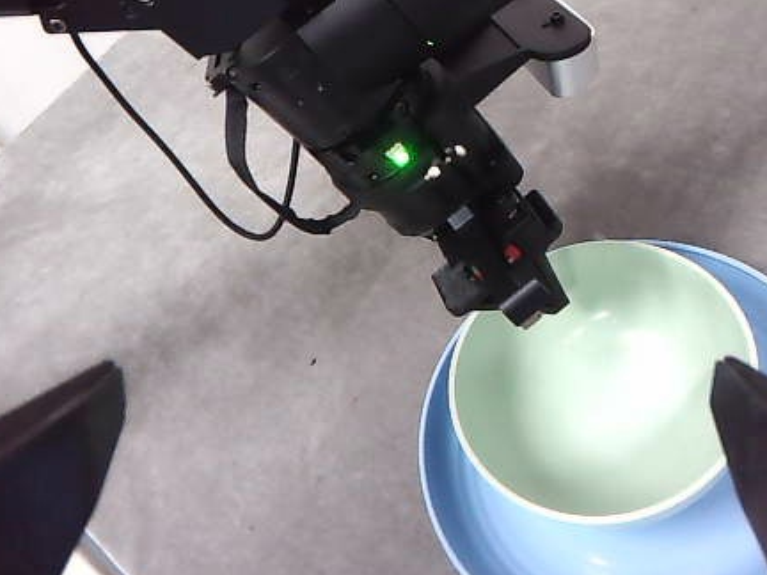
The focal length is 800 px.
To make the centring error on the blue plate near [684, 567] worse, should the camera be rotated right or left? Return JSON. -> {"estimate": "left"}
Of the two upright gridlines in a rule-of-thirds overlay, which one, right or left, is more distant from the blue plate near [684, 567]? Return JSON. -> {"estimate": "left"}
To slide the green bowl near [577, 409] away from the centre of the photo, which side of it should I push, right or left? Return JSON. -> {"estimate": "left"}
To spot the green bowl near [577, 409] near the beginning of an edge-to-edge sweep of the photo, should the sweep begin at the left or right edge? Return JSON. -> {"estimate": "right"}
